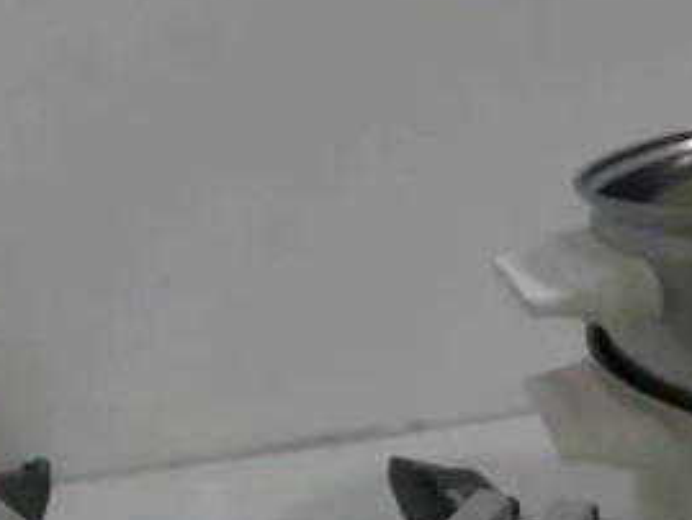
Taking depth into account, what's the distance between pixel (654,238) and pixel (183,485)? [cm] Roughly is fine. 45 centimetres.
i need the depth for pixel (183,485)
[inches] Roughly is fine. 26 inches.
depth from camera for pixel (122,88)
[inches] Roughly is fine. 25 inches.
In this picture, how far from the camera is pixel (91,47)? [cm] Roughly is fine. 62 centimetres.
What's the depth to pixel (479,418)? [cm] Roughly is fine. 70 centimetres.
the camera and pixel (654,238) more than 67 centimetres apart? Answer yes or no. No.
